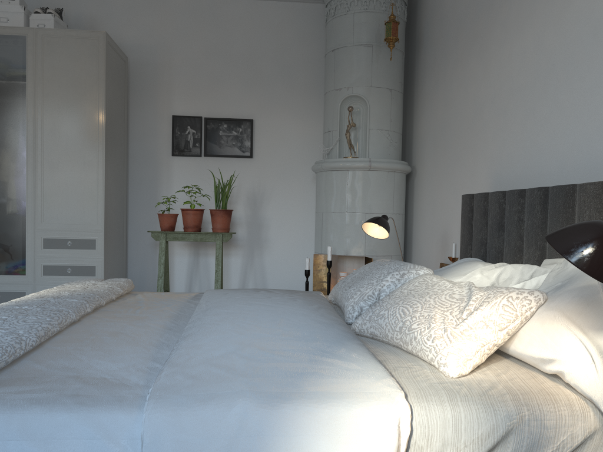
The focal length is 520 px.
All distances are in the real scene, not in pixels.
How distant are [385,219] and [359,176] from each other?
103 centimetres

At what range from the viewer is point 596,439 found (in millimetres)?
1118

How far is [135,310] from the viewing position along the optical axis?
6.23ft

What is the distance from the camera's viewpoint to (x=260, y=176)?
4517 mm

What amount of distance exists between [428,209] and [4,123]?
511cm

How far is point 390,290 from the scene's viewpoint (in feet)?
6.25

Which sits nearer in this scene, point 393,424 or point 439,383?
point 393,424

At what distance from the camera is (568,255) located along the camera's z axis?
97cm

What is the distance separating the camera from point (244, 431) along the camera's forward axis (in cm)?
103

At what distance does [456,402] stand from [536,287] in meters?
0.80

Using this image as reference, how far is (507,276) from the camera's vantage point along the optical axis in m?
1.77

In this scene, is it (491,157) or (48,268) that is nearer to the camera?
(491,157)

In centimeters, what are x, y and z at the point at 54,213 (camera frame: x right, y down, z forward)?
(-174, -15, 368)

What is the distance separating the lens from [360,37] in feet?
12.6

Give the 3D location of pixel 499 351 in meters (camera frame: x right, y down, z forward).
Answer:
(0.59, 0.34, 1.55)

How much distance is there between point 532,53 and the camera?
2.37m

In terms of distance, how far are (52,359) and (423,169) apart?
10.3 ft

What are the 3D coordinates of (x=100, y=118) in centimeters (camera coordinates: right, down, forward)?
(-141, -82, 367)

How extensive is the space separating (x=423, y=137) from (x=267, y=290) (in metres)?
2.25

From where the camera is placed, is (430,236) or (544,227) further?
(430,236)

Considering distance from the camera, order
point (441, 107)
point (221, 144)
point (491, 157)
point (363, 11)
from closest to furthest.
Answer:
1. point (491, 157)
2. point (441, 107)
3. point (363, 11)
4. point (221, 144)

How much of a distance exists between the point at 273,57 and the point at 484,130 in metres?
2.26

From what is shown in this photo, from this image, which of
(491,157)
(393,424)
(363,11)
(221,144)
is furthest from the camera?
(221,144)
